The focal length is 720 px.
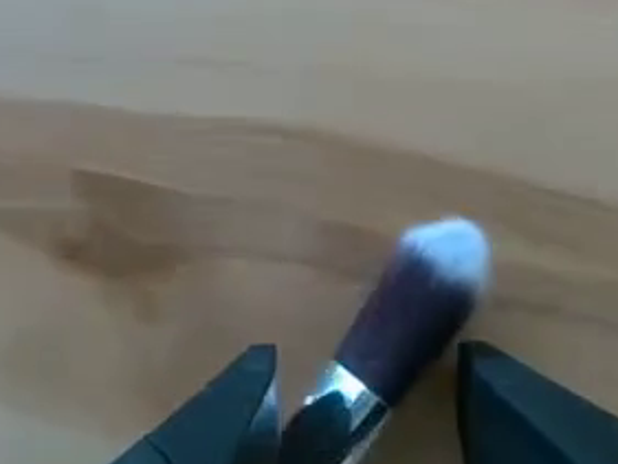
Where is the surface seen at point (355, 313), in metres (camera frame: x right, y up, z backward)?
(0.008, -0.013, -0.118)

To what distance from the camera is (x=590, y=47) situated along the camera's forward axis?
12.1 cm

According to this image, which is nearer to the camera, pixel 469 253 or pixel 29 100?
pixel 469 253

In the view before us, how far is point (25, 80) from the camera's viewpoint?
14.1cm

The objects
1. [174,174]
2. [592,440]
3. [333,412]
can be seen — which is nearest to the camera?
[592,440]

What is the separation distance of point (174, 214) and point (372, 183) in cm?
3.6

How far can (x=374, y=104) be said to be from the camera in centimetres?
12.6

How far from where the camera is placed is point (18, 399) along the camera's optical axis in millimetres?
126

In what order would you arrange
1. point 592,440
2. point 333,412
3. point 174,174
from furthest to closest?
point 174,174
point 333,412
point 592,440

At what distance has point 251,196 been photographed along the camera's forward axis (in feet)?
0.414

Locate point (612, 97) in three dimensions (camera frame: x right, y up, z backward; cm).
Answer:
(5.0, 2.2, -11.8)

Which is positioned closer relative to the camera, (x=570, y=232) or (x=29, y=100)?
(x=570, y=232)

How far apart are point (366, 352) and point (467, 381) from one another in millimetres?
18

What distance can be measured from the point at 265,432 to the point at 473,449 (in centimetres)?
2.9

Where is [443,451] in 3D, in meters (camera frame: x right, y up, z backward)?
(0.021, -0.034, -0.111)

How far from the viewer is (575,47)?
0.121 metres

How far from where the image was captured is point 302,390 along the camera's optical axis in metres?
0.117

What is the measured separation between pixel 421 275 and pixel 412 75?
3.6 centimetres

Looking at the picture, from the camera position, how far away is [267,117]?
12.9 centimetres

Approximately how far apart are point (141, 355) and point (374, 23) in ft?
0.234

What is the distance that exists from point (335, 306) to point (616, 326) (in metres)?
0.044

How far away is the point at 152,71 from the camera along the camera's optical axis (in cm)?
13.6
